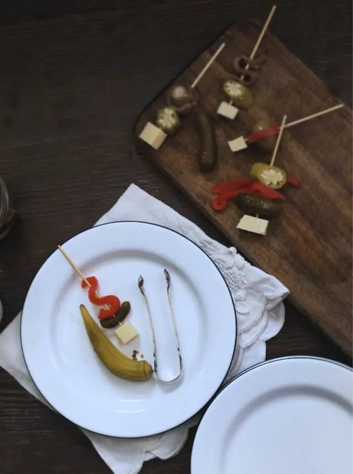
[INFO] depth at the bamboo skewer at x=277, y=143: 0.870 meters.
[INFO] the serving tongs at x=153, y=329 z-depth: 0.845 meters.
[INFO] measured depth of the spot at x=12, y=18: 0.913 meters.
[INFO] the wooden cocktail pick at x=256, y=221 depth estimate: 0.853 meters.
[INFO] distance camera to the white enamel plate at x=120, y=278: 0.856 meters.
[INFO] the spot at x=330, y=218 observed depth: 0.866 meters.
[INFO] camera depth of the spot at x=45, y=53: 0.908 meters.
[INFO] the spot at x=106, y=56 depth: 0.908 meters.
